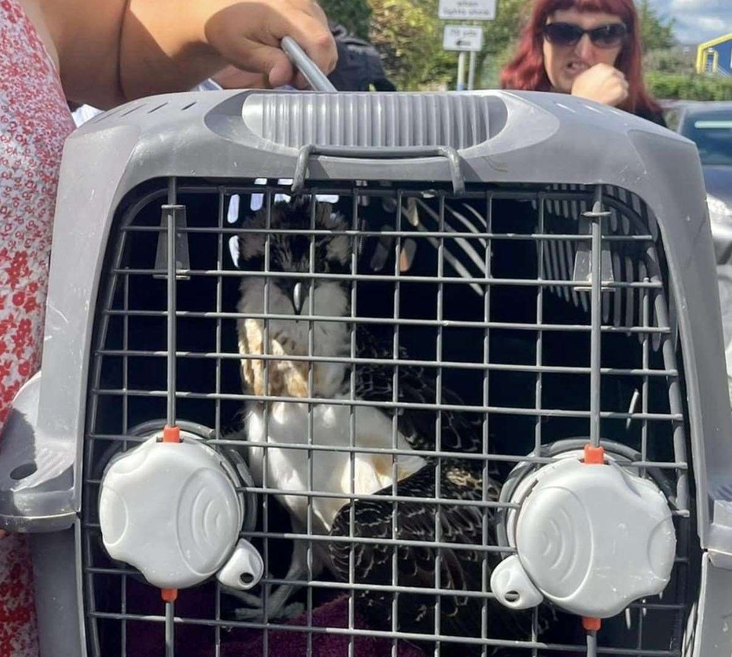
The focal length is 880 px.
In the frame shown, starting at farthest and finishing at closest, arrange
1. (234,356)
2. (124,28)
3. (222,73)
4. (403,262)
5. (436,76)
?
1. (436,76)
2. (222,73)
3. (124,28)
4. (403,262)
5. (234,356)

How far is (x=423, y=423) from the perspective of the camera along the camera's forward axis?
1.48 meters

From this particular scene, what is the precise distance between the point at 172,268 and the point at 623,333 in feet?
1.76

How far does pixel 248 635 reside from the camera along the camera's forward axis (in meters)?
1.34

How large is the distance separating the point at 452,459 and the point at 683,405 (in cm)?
37

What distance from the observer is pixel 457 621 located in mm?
1184

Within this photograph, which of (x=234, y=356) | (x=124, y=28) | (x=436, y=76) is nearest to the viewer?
(x=234, y=356)

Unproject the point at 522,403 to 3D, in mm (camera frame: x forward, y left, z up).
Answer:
(1359, -241, -115)

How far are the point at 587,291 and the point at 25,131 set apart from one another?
28.8 inches

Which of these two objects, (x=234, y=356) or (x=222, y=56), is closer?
(x=234, y=356)

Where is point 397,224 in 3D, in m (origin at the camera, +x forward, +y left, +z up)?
(1.01, -0.04, 0.12)

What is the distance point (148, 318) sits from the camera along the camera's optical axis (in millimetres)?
1203

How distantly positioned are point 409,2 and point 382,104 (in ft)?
52.0

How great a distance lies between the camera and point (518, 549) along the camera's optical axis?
3.19 feet

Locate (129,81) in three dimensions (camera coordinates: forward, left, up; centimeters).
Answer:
(175, 47, 49)

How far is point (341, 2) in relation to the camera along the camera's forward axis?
37.6 feet

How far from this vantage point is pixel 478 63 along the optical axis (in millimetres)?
15320

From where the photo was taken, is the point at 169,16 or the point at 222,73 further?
the point at 222,73

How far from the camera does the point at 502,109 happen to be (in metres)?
1.04

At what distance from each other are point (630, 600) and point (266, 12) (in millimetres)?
1068

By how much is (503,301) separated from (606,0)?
4.52 feet

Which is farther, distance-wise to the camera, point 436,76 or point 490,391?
point 436,76

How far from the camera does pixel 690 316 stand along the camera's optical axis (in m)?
0.97
